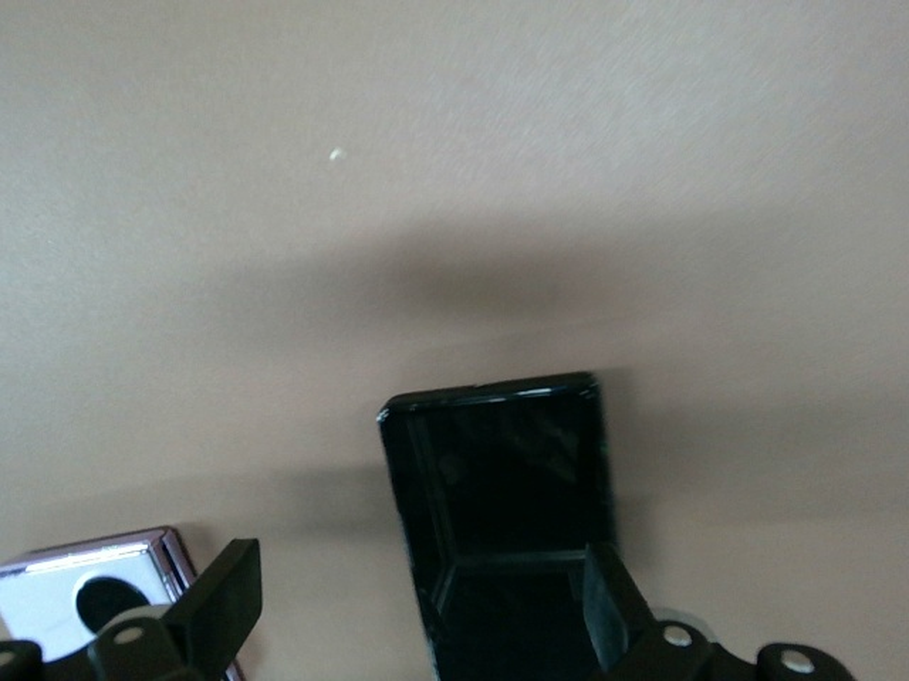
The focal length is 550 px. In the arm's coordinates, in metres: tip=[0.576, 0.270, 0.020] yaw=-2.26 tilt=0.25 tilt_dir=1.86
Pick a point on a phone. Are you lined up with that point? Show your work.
Phone: pixel (61, 592)
Going straight down, the gripper lands at: (435, 518)
Error right in the image ≈ -0.143 m
Error up in the image ≈ -0.039 m
Image right, in the arm's axes = (cos(yaw), sin(yaw)) = (cos(-2.26), sin(-2.26)) = (-0.636, -0.772)
Image up, in the arm's axes = (-sin(yaw), cos(yaw)) = (0.772, -0.636)
Move = error right · image right + error up · image up = -0.143 · (-0.636, -0.772) + (-0.039) · (0.772, -0.636) = (0.061, 0.135) m
New position = tip + move = (0.576, 0.270) + (0.061, 0.135) = (0.637, 0.405) m
Length of the move = √(0.061² + 0.135²) = 0.148 m
Lined up (within 0.02 m)? 0.148 ≥ 0.02, so no
